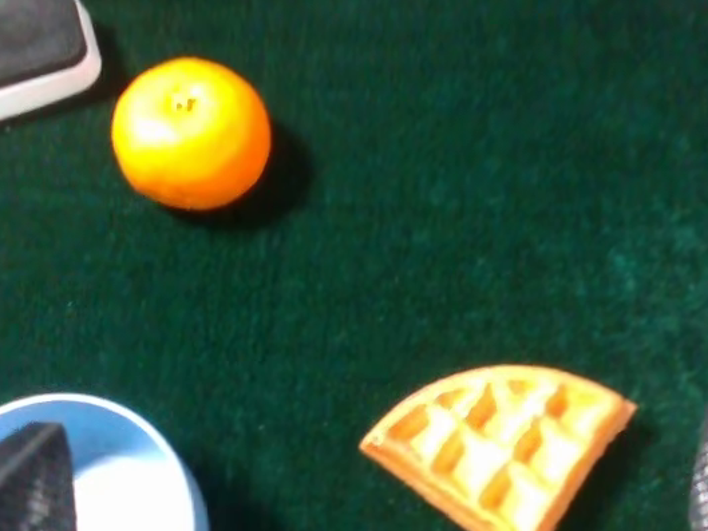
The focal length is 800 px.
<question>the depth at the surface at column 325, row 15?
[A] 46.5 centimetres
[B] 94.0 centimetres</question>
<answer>A</answer>
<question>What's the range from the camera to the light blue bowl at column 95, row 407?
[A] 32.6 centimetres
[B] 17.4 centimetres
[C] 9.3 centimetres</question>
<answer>A</answer>
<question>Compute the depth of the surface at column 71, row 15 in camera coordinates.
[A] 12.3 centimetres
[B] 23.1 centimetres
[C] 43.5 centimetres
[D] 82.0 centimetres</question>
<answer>C</answer>
